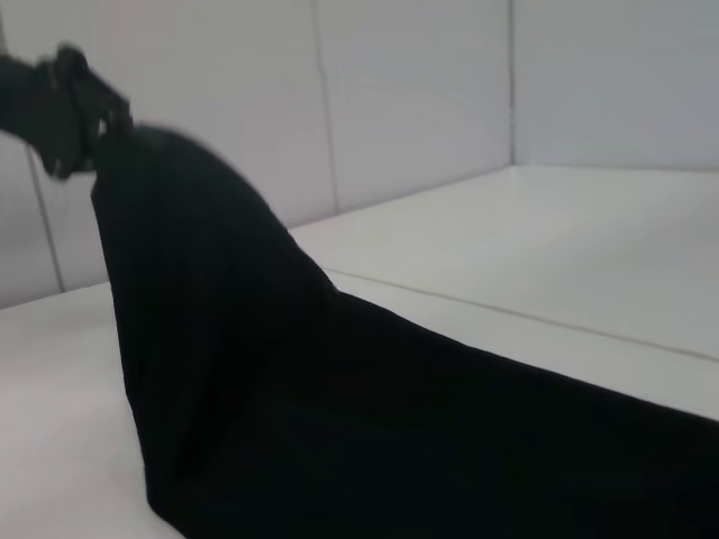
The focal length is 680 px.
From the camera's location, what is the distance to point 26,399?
0.487 meters

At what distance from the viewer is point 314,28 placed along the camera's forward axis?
36.18 inches

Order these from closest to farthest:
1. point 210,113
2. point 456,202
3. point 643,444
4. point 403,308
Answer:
point 643,444, point 403,308, point 210,113, point 456,202

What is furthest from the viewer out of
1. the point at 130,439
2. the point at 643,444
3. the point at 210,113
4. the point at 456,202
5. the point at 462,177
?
the point at 462,177

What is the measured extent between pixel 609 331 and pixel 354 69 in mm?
616

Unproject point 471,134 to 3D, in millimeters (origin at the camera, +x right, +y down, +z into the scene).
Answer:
(178, -233, 1158)

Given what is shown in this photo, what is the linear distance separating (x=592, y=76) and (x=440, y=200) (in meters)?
0.327

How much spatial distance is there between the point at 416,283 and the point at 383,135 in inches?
17.47

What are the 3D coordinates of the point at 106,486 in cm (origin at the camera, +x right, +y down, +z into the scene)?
(-13.8, 11.5, 36.5)

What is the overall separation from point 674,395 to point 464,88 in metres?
0.823

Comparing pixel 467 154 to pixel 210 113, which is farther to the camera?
pixel 467 154

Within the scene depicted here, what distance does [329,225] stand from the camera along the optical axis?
940 millimetres

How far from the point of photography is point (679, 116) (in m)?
1.017

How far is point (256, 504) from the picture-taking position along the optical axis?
330mm

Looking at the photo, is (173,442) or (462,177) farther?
(462,177)

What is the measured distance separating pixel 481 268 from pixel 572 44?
0.603 metres

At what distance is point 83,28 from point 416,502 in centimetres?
64.4

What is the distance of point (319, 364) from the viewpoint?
18.35 inches

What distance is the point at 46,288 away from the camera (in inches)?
29.58

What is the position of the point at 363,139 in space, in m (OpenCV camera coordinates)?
(-0.004, -0.195, 1.009)

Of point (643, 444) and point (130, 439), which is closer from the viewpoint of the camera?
point (643, 444)

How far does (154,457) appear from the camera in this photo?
37.8 centimetres

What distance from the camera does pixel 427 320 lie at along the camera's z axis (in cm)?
54.9
